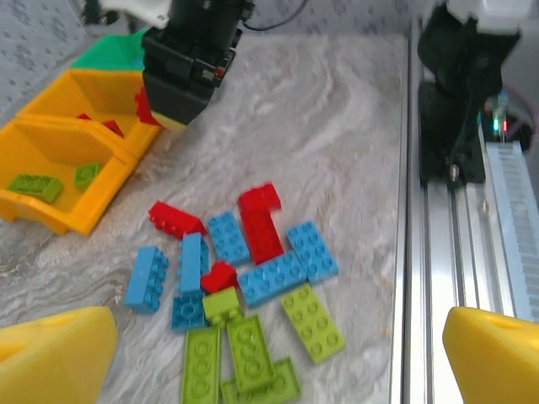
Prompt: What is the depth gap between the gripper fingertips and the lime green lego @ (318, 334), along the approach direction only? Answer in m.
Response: Approx. 0.141 metres

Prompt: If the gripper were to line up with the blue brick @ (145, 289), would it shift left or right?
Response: Left

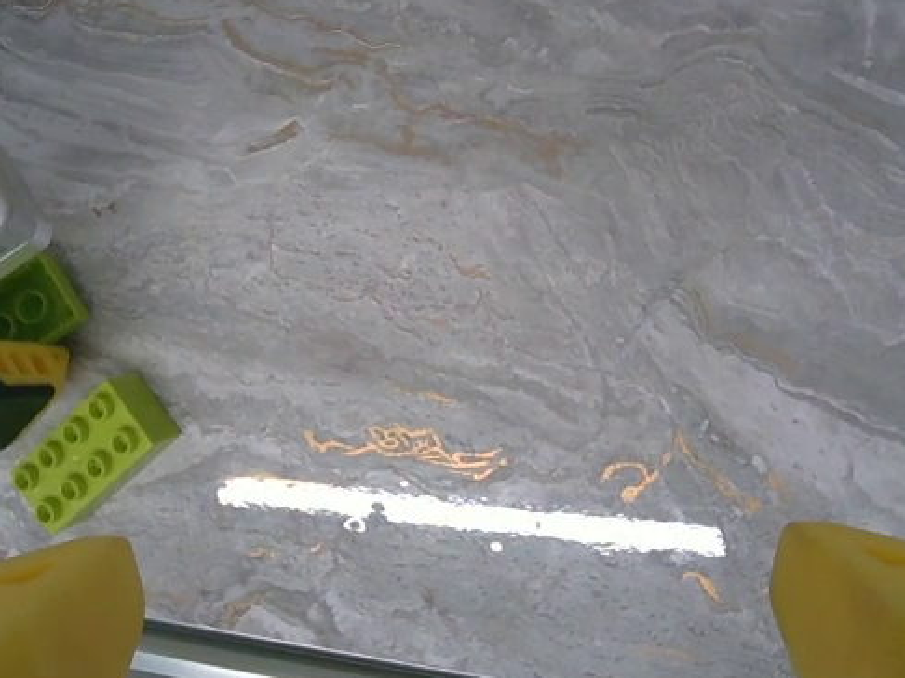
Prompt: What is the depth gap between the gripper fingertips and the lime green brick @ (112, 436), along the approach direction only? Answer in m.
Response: Approx. 0.155 metres

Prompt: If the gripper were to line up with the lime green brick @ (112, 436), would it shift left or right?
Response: Left

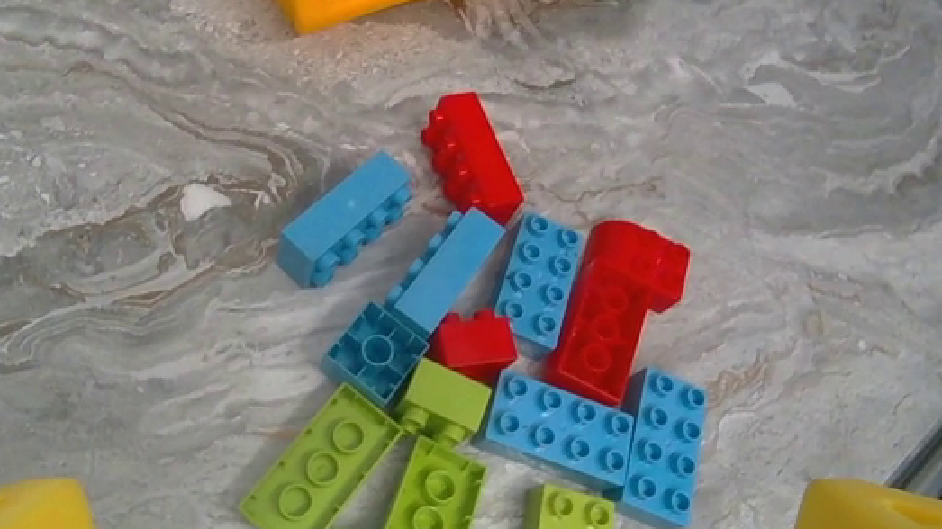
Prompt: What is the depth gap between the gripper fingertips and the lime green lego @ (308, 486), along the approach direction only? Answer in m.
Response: Approx. 0.137 metres

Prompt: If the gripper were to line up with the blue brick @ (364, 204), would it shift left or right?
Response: Left

